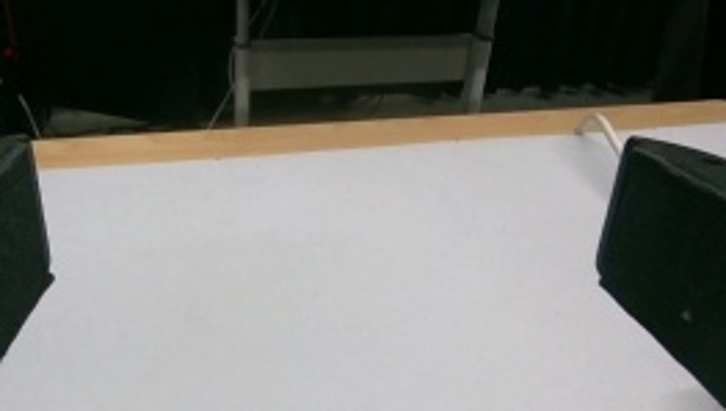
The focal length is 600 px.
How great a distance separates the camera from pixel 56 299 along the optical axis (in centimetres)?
29.5

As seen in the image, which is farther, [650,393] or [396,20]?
[396,20]

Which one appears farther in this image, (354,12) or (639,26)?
(639,26)

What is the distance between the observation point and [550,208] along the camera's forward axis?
437mm

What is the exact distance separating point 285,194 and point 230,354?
161 mm

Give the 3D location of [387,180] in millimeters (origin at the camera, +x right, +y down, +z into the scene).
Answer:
(17, -19, 449)

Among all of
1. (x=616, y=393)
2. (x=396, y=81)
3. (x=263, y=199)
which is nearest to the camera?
(x=616, y=393)

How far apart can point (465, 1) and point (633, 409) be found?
92.27 inches

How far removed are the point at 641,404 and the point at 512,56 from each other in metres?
2.418

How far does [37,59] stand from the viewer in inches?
76.03

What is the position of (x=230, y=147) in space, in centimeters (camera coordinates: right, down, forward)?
(-11.8, -5.1, 52.0)

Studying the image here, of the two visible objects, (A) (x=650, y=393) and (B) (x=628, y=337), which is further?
(B) (x=628, y=337)

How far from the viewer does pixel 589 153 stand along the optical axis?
0.527m

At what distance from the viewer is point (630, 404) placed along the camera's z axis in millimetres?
283

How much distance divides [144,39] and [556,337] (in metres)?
1.931

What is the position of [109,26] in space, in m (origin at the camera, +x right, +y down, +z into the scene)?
(-0.853, -0.605, 1.903)

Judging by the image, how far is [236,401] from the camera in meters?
0.256

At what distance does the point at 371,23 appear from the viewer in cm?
237.4

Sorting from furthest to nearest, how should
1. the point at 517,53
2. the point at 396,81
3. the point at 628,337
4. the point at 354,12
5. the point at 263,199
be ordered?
the point at 517,53 > the point at 354,12 > the point at 396,81 > the point at 263,199 > the point at 628,337

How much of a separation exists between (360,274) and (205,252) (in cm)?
9.2

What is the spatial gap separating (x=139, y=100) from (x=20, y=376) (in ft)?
6.423

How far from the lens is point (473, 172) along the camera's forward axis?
1.556 ft

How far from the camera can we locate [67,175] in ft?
1.353
